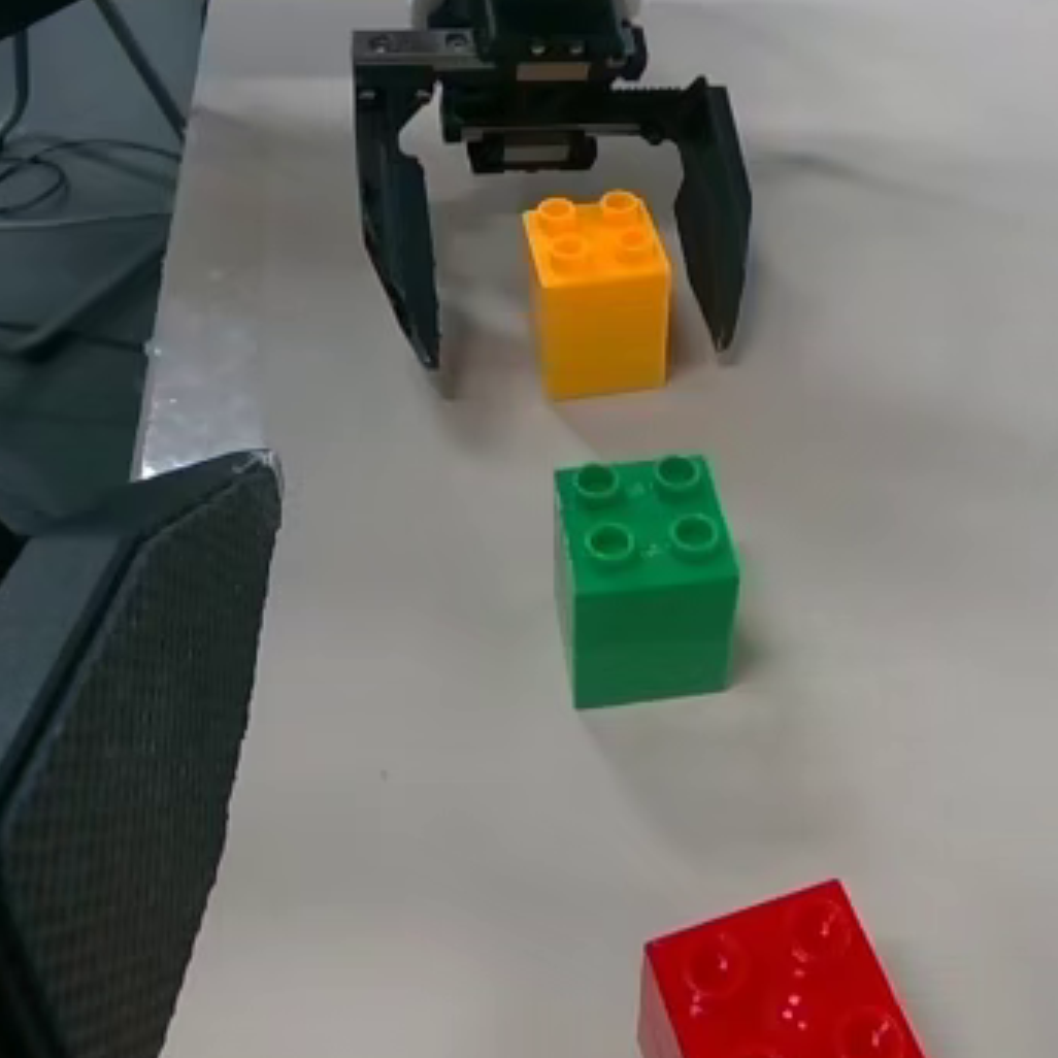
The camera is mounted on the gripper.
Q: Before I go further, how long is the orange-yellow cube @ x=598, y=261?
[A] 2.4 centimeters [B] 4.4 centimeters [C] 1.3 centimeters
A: [B] 4.4 centimeters
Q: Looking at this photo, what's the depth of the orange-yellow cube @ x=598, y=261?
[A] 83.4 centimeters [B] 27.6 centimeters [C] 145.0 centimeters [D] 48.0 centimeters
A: [B] 27.6 centimeters
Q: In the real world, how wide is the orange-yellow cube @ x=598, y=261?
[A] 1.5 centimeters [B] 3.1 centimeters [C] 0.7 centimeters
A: [B] 3.1 centimeters
